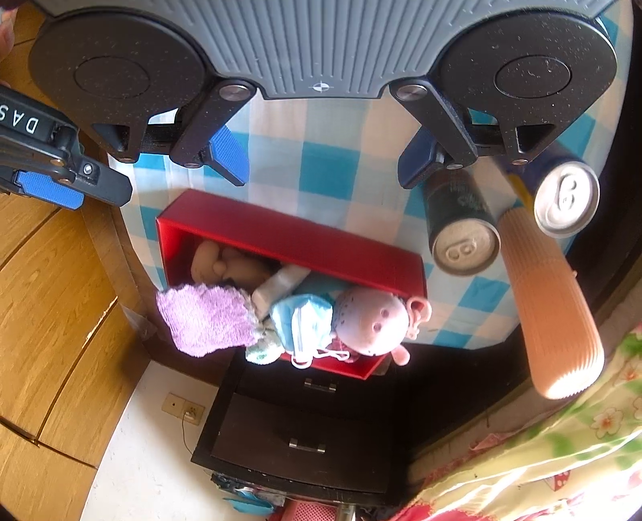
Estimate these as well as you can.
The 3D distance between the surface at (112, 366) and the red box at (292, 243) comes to 99.1 cm.
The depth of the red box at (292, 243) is 28.8 cm.
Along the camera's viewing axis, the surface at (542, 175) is 13.7 cm out.
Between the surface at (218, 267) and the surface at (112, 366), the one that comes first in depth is the surface at (218, 267).
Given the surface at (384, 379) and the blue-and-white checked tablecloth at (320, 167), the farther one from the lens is the surface at (384, 379).
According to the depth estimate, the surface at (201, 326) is 28.9 cm from the camera.
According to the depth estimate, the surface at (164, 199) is 34.0 cm from the camera.
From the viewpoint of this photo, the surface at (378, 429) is 70.0 cm away.
